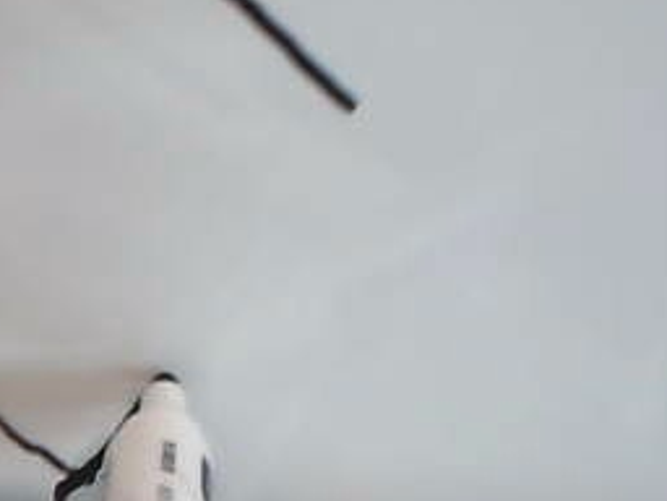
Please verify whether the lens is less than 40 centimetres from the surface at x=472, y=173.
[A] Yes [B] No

[A]

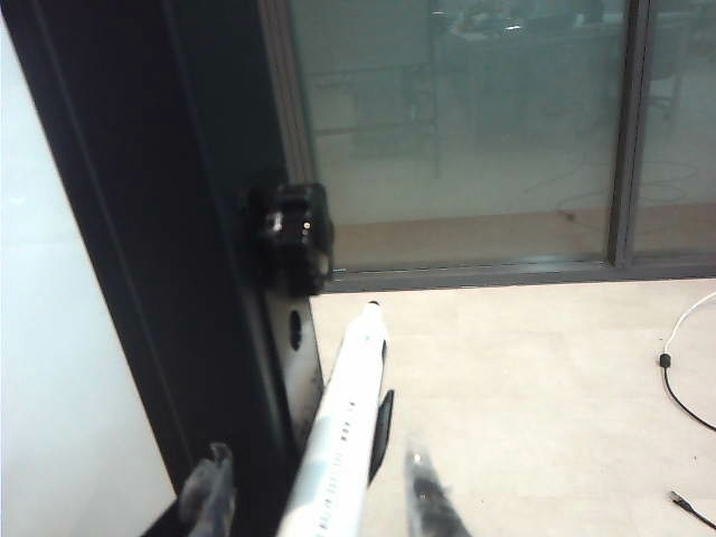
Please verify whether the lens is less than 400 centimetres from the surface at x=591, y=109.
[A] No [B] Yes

[B]

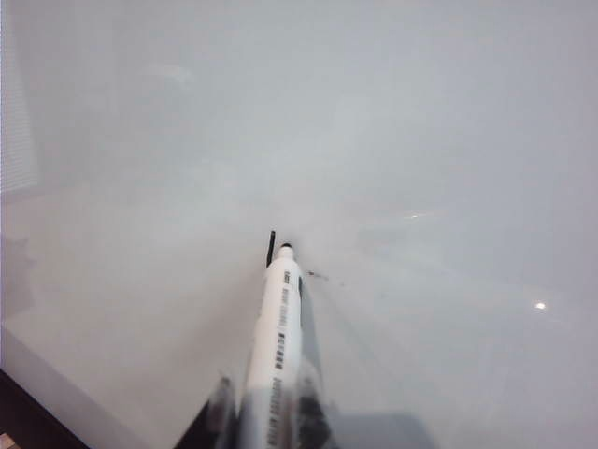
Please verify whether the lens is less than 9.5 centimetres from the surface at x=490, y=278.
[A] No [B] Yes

[A]

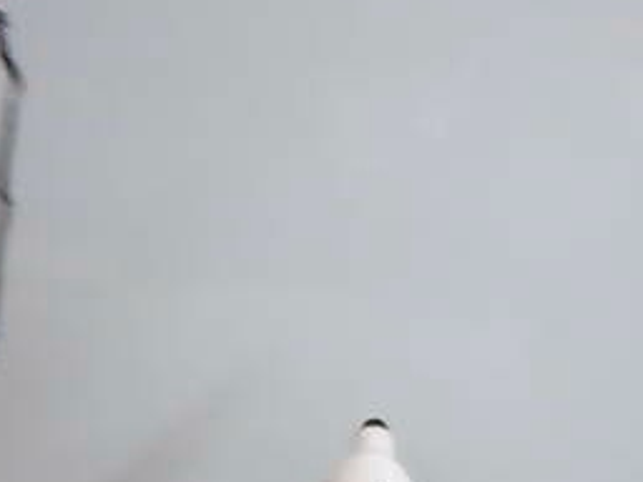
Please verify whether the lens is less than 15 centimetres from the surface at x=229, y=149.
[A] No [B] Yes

[A]

